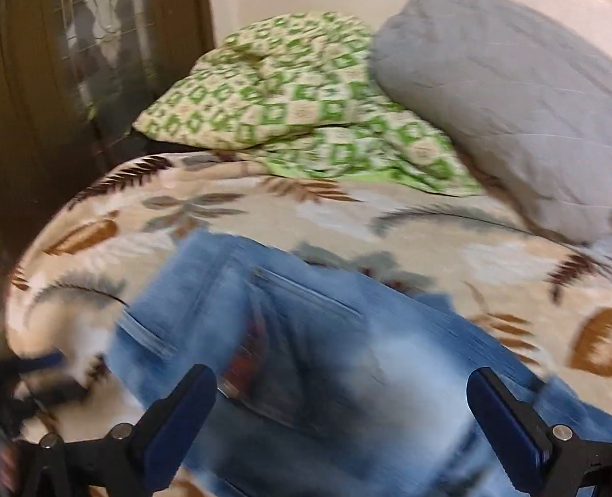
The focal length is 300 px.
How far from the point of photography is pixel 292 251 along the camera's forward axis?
1.141ft

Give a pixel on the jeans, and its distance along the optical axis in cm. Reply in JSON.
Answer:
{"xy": [334, 373], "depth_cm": 21.0}

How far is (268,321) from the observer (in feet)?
0.747

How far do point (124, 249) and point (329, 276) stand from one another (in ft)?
0.979

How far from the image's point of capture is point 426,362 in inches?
8.25

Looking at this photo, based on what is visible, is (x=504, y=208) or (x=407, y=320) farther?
(x=504, y=208)

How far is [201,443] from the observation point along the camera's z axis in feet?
0.559

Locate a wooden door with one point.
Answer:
(39,103)

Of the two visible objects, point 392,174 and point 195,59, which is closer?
point 392,174

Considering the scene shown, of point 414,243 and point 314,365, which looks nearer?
point 314,365

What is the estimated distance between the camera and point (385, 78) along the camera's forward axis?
1.521 feet

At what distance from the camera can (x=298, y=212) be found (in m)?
0.402

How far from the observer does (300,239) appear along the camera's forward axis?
14.30 inches

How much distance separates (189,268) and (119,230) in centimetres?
23.5

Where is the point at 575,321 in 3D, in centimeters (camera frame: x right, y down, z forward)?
(30.7, 7.6, 23.5)

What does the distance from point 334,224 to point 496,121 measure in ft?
0.906

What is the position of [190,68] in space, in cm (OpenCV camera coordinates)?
(-46.0, -69.8, 95.2)

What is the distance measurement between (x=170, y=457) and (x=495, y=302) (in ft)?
1.046

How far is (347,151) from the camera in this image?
44.4 cm
